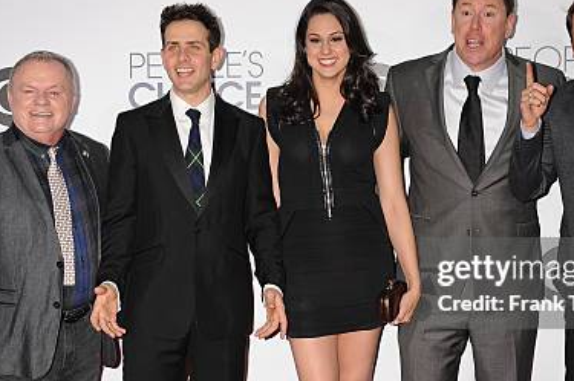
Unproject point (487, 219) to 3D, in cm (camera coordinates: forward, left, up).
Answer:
(334, -77, -11)

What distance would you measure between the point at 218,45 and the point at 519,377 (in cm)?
170

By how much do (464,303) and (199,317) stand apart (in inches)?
41.3

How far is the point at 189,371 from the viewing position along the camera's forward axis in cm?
335

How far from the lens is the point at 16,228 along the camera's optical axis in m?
3.06

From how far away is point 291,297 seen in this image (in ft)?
10.6

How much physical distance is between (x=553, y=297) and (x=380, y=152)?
3.98ft

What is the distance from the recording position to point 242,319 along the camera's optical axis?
315cm

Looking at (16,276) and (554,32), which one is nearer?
(16,276)

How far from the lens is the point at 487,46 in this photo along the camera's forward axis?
3.34 m

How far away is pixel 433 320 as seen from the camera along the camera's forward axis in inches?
134

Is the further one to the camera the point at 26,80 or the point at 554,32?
the point at 554,32

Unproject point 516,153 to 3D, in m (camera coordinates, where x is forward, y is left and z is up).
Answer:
(3.25, -0.86, 0.14)

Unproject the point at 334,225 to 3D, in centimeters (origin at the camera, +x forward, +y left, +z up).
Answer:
(323, -17, -13)

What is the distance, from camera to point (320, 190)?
3.25 m

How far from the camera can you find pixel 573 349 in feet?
10.8

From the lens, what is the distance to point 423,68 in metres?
3.51

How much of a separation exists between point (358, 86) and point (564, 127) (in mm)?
802

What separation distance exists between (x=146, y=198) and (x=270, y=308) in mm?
588

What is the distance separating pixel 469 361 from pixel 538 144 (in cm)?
122

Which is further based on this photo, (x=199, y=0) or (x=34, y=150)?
(x=199, y=0)
